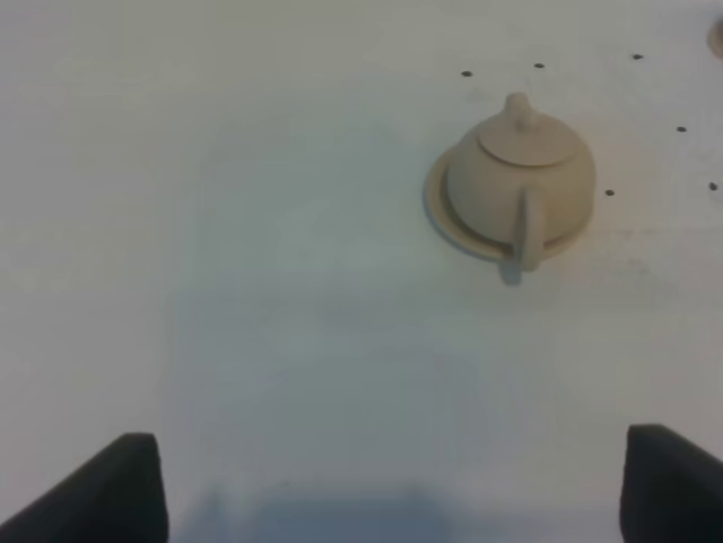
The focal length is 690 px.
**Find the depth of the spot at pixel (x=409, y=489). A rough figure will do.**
It's roughly 35 centimetres from the lens.

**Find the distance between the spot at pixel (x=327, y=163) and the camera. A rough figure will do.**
Somewhere near 48 centimetres.

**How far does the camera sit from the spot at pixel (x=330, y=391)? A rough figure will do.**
38 centimetres, roughly.

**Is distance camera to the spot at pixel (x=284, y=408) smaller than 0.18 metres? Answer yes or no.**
no

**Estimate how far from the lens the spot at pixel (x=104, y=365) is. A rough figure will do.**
40 centimetres or so.

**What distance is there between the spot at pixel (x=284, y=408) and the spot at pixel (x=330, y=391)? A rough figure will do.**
Around 3 centimetres.

